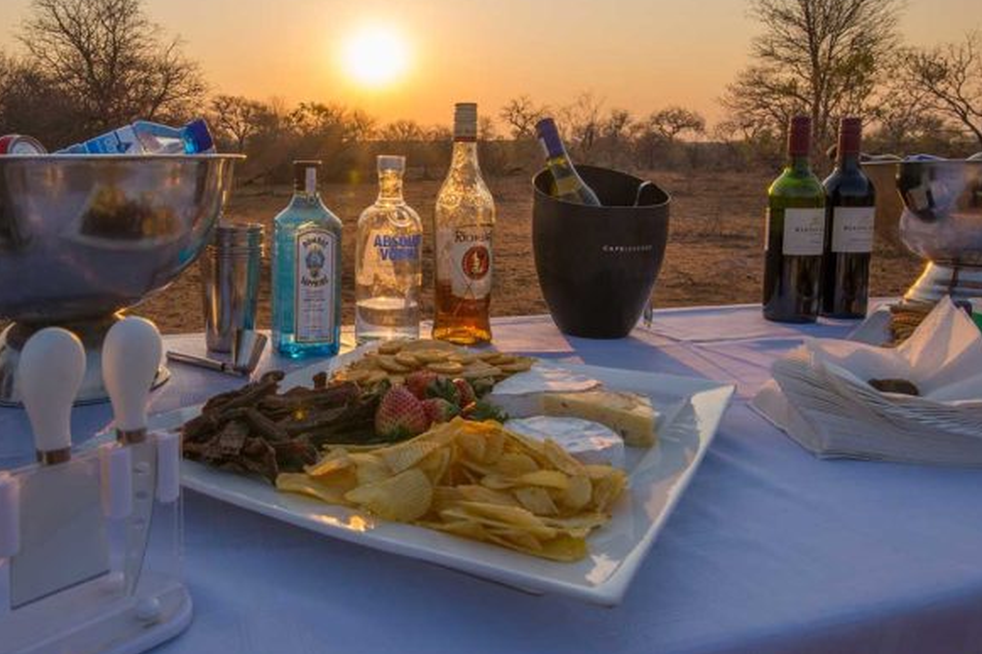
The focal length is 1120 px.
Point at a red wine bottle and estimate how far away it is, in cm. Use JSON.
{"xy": [795, 235], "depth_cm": 154.6}
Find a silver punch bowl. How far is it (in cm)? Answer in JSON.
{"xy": [85, 242], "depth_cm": 103.4}
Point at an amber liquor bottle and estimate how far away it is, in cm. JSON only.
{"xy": [463, 240], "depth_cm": 133.8}
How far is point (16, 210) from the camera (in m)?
1.007
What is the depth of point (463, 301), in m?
1.380
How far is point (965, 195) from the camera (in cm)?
146.3
